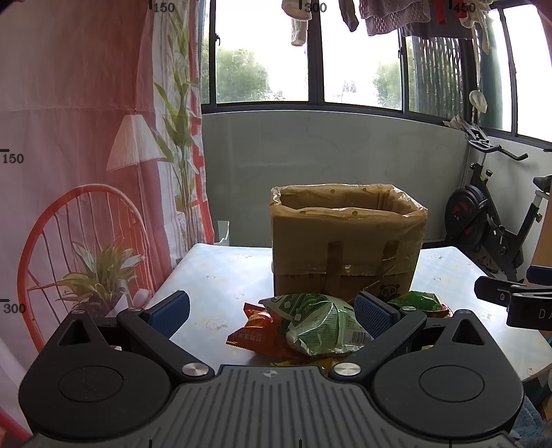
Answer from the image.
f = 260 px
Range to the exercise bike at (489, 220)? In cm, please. 119.6
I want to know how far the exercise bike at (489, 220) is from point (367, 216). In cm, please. 142.8
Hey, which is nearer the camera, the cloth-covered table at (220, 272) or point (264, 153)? cloth-covered table at (220, 272)
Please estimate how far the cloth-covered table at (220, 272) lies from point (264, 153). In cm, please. 102.0
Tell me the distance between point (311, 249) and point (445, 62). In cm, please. 201.6
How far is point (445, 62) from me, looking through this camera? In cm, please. 129.9
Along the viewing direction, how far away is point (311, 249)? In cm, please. 45.4
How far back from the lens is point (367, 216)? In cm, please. 42.6
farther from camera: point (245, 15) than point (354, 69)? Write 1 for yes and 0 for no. 0
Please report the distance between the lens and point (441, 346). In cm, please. 6.0
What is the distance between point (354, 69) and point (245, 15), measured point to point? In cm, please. 80.2
